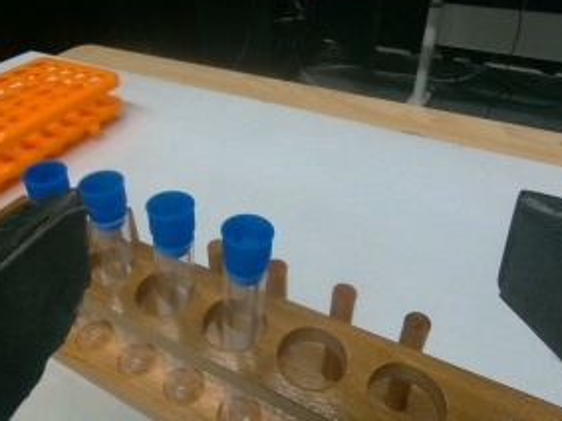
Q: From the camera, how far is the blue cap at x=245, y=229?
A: 5.5 in
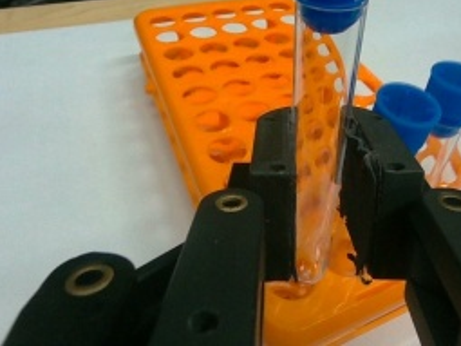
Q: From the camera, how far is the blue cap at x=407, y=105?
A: 3.4 in
